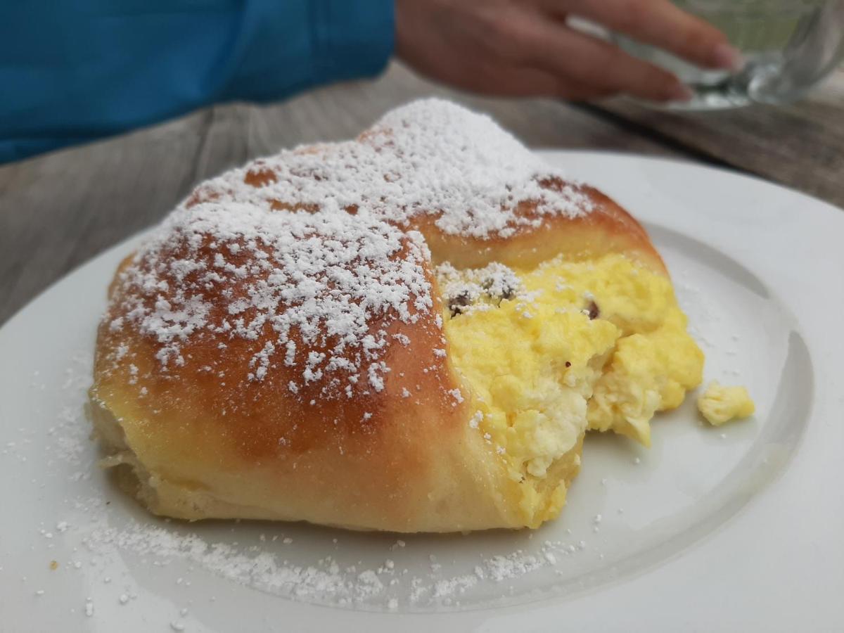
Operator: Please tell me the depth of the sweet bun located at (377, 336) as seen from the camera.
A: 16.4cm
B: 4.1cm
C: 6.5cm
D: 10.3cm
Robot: A
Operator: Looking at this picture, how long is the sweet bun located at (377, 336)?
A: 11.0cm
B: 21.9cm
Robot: A
